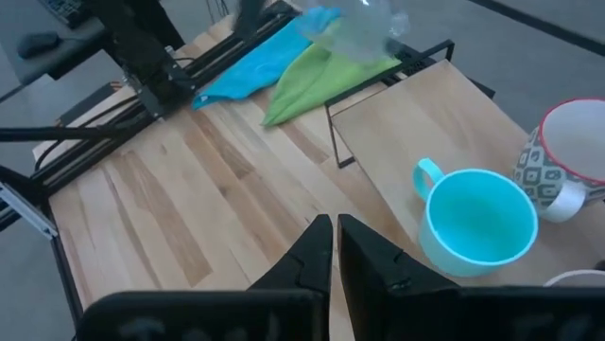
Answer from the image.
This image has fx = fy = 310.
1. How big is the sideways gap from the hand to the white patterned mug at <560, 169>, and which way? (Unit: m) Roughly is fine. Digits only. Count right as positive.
0.20
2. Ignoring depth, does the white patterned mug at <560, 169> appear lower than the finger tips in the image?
no
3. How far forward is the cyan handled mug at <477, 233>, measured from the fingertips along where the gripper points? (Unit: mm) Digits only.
175
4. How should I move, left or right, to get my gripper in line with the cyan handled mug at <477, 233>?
right
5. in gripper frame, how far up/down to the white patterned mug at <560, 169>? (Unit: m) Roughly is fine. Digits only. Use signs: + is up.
-0.03
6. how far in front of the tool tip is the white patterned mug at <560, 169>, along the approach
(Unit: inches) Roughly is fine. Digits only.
6
